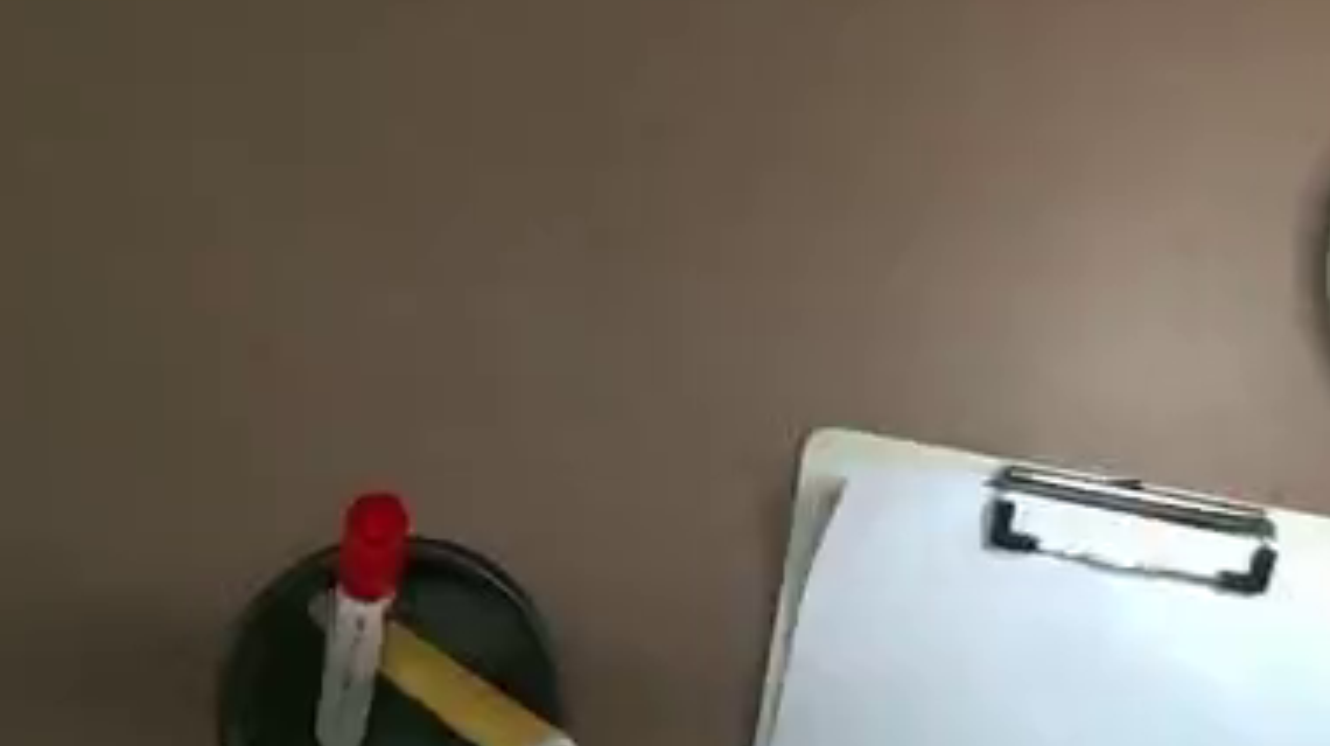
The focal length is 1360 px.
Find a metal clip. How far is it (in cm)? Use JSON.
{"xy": [1125, 520], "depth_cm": 44.5}
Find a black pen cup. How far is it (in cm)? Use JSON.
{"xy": [390, 709], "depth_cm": 41.7}
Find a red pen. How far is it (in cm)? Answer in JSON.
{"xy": [362, 590], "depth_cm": 33.4}
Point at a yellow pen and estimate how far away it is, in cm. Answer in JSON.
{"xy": [474, 709], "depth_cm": 35.3}
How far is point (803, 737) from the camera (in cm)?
44.5
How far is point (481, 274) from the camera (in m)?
0.45
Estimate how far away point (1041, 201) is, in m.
0.45
